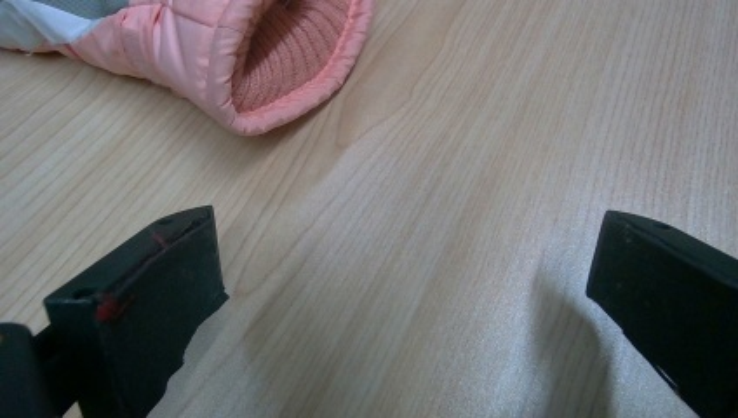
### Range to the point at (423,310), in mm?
103 mm

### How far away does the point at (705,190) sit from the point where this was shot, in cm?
11.4 cm

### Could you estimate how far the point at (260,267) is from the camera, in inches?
4.5 in

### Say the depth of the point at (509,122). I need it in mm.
133 mm

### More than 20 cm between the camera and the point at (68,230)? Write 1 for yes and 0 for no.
0

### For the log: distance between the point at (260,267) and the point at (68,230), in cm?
7.0 cm

